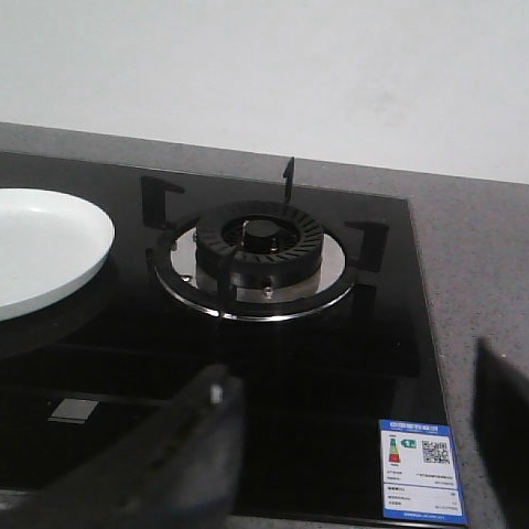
hand lateral shift for the plate at (x=40, y=251) (cm): 25 left
